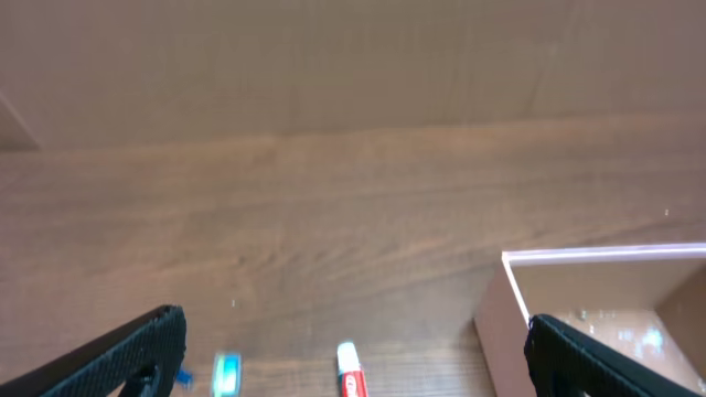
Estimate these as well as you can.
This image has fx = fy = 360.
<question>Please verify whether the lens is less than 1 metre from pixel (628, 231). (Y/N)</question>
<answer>Y</answer>
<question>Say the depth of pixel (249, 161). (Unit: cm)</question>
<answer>Estimated at 54.4 centimetres.</answer>
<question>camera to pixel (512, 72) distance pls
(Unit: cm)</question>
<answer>I'd say 55.8 centimetres.</answer>
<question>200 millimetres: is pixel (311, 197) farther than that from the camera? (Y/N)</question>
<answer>Y</answer>
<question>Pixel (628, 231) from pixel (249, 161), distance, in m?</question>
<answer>0.516 metres</answer>
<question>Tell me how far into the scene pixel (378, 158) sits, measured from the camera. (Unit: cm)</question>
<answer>Around 54.7 centimetres.</answer>
